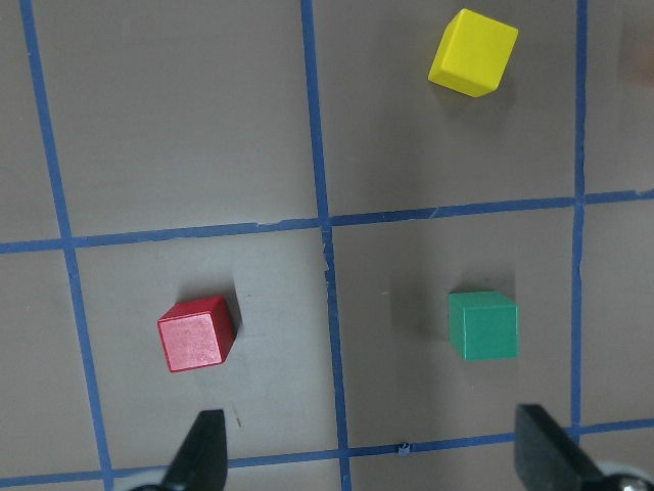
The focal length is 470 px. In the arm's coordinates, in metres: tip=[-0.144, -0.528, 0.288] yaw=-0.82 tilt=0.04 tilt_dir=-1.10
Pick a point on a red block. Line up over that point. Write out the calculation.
Red block: at (196, 329)
Going straight down, the gripper lands at: (333, 269)
Error right in the picture: about -0.120 m
Error up in the picture: about -0.040 m
Picture right, in the arm's axes = (cos(yaw), sin(yaw)) = (cos(-0.82), sin(-0.82)) = (0.682, -0.731)
Picture up, in the arm's axes = (-sin(yaw), cos(yaw)) = (0.731, 0.682)
Move = error right * picture right + error up * picture up = -0.120 * (0.682, -0.731) + (-0.040) * (0.731, 0.682) = (-0.111, 0.060) m
Target = tip + move = (-0.144, -0.528) + (-0.111, 0.060) = (-0.255, -0.468) m
Distance to move = sqrt((-0.111)^2 + 0.060^2) = 0.126 m
Lined up before moving (within 0.02 m)? 0.126 >= 0.02, so no
